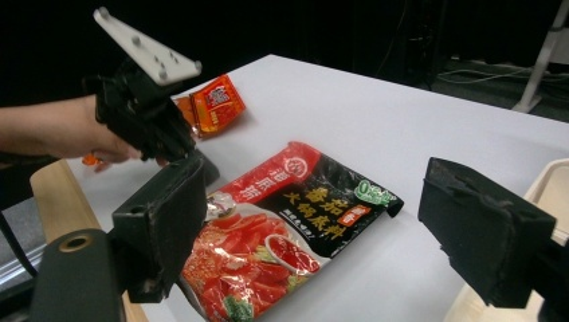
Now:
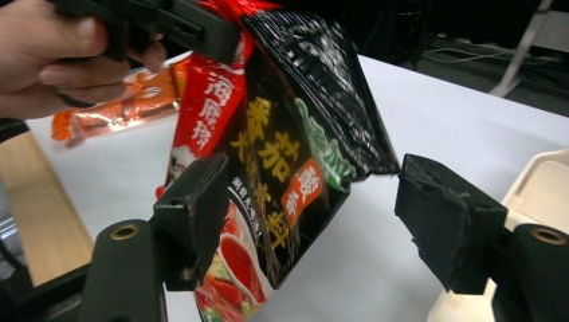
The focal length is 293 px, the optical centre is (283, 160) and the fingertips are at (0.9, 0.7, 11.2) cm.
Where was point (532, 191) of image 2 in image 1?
[549, 197]
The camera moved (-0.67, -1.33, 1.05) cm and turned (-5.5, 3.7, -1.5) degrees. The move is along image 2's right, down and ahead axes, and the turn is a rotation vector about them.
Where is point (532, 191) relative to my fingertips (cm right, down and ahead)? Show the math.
In image 1: (549, 197)
Lens distortion: small
Corrected for the turn = (549, 197) rotated by (5.5, -3.7, 1.5) degrees = (514, 174)
Disparity in x = 514 - 532 = -18 px
Pixels from centre = 514 - 283 = 231 px
Depth = (focal length * move right - pixels from centre * move ahead) / disparity = (293 * (-0.67) - 231 * 1.05) / (-18) = (-196.31 - 242.55) / (-18) = -438.86 / (-18) = 24.4 cm
Right of the camera: about 20.9 cm
Down from the camera: about 2.6 cm
Offset = (right, down, depth) - fingertips = (20.9, 2.6, 24.4) - (0.9, 0.7, 11.2) = (20.0, 1.9, 13.2) cm
Between the fingers? no
